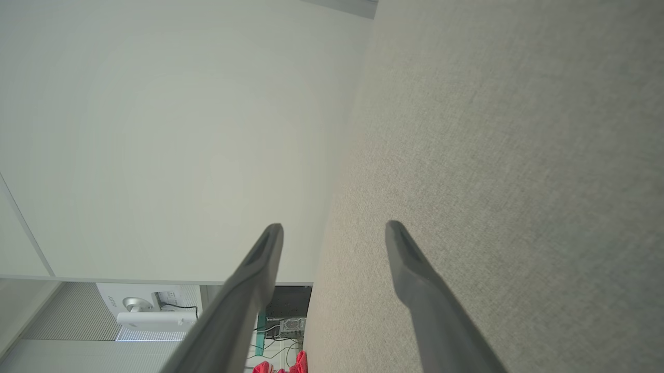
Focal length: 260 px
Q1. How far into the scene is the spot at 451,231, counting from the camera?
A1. Relative to the camera, the spot at 451,231 sits at a depth of 16.0cm.

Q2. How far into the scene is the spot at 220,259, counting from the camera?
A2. Relative to the camera, the spot at 220,259 sits at a depth of 91.3cm.

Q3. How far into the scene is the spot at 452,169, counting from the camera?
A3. Relative to the camera, the spot at 452,169 sits at a depth of 16.6cm.

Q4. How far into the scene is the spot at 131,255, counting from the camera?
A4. Relative to the camera, the spot at 131,255 sits at a depth of 86.6cm.

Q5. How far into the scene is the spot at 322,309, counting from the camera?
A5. Relative to the camera, the spot at 322,309 sits at a depth of 46.9cm.

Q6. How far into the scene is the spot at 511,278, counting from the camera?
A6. Relative to the camera, the spot at 511,278 sits at a depth of 12.0cm.

